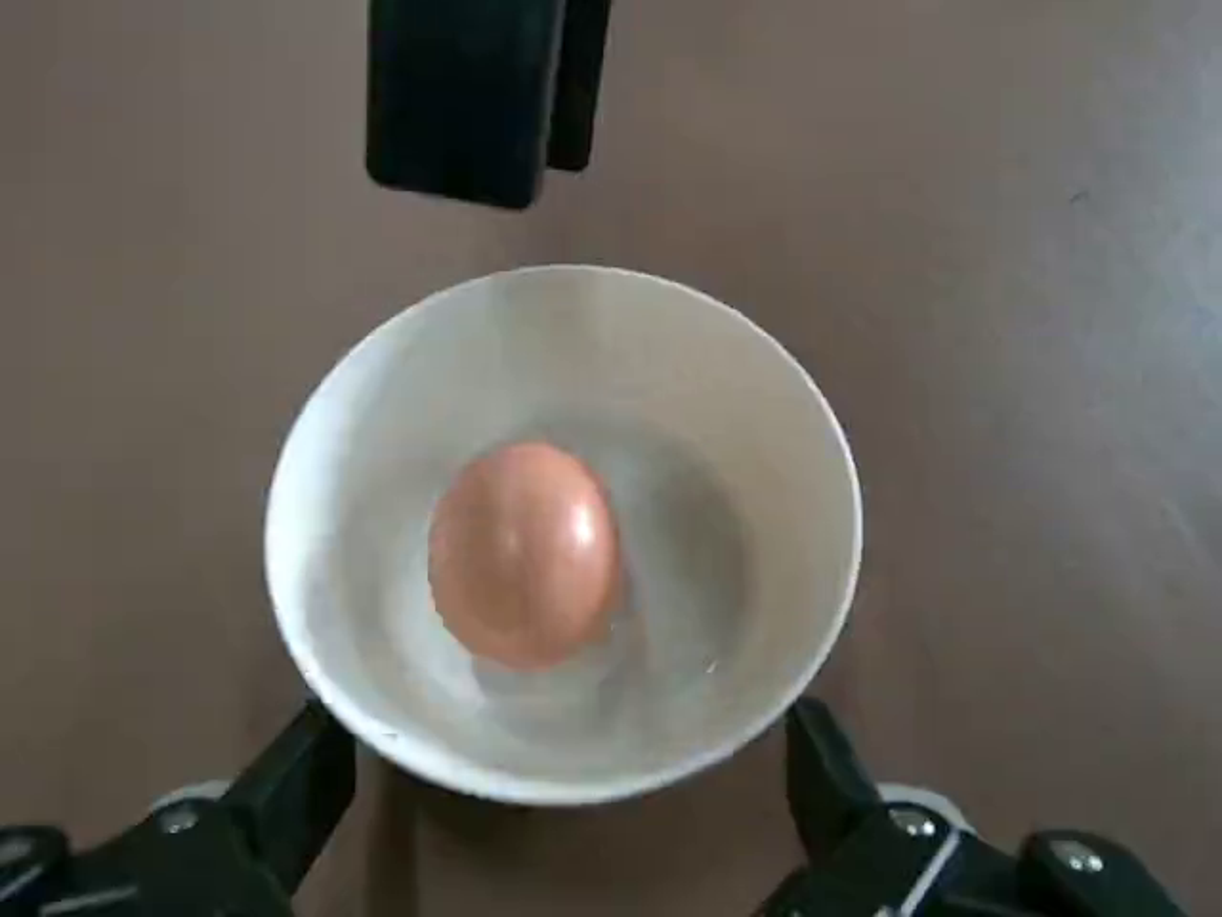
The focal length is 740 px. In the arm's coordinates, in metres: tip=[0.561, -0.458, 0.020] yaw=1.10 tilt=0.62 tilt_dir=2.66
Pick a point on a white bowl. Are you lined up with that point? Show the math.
White bowl: at (766, 411)
Where the gripper would land if lowered vertically: (578, 720)
Error right in the image ≈ 0.043 m
Error up in the image ≈ 0.062 m
Image right, in the arm's axes = (cos(yaw), sin(yaw)) = (cos(1.10), sin(1.10)) = (0.454, 0.891)
Image up, in the arm's axes = (-sin(yaw), cos(yaw)) = (-0.891, 0.454)
Move = error right × image right + error up × image up = 0.043 × (0.454, 0.891) + 0.062 × (-0.891, 0.454) = (-0.036, 0.066) m
New position = tip + move = (0.561, -0.458) + (-0.036, 0.066) = (0.525, -0.392) m
Distance to move = √((-0.036)² + 0.066²) = 0.075 m
Lined up (within 0.02 m)? 0.075 ≥ 0.02, so no
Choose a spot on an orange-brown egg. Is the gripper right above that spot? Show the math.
Orange-brown egg: at (524, 556)
Where the gripper would land if lowered vertically: (578, 720)
Error right in the image ≈ -0.010 m
Error up in the image ≈ 0.025 m
Image right, in the arm's axes = (cos(yaw), sin(yaw)) = (cos(1.10), sin(1.10)) = (0.454, 0.891)
Image up, in the arm's axes = (-sin(yaw), cos(yaw)) = (-0.891, 0.454)
Move = error right × image right + error up × image up = -0.010 × (0.454, 0.891) + 0.025 × (-0.891, 0.454) = (-0.027, 0.002) m
New position = tip + move = (0.561, -0.458) + (-0.027, 0.002) = (0.534, -0.456) m
Distance to move = √((-0.027)² + 0.002²) = 0.027 m
Lined up (within 0.02 m)? 0.027 ≥ 0.02, so no
